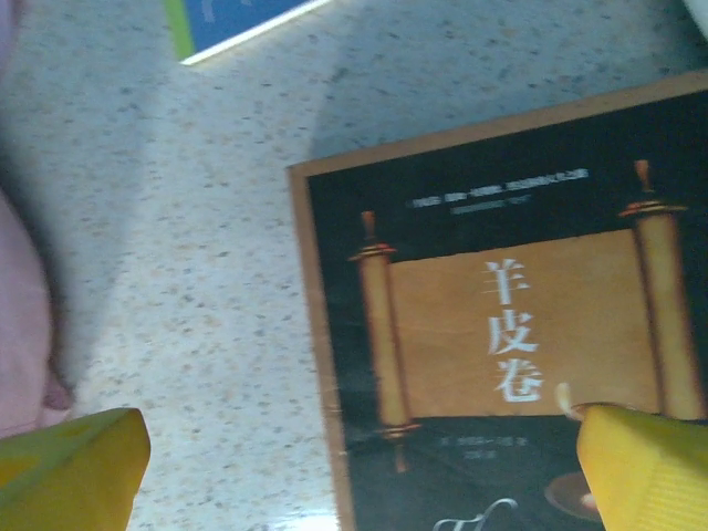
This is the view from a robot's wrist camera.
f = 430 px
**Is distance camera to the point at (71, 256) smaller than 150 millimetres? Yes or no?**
No.

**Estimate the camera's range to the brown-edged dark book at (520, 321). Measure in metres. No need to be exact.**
0.15

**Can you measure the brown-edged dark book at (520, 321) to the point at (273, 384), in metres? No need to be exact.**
0.11

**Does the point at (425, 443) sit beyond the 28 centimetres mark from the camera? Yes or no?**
No.

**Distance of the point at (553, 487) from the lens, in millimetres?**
144

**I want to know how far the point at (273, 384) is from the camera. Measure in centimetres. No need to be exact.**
19

